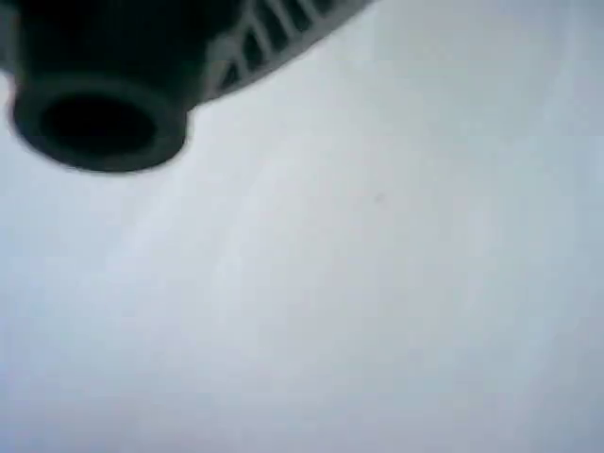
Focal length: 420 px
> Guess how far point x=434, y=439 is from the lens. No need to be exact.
I'd estimate 26 centimetres.
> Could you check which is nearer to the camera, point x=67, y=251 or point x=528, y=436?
The nearer one is point x=67, y=251.
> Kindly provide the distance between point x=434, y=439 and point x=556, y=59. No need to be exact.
Looks like 22 centimetres.
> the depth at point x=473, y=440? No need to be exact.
Estimated at 26 centimetres.
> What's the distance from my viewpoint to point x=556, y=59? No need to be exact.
The camera is 19 centimetres from point x=556, y=59.
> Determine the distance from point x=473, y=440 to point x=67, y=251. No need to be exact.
Just about 26 centimetres.
